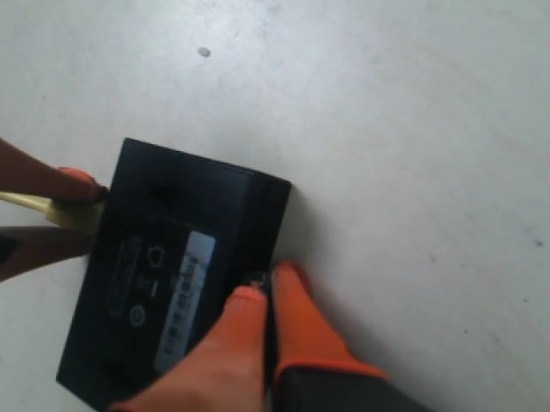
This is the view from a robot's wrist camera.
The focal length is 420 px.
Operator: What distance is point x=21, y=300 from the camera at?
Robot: Relative to the camera, point x=21, y=300 sits at a depth of 19.3 cm.
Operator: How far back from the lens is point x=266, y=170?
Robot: The distance from the camera to point x=266, y=170 is 14.0 cm.
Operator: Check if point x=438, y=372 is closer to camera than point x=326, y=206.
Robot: Yes.
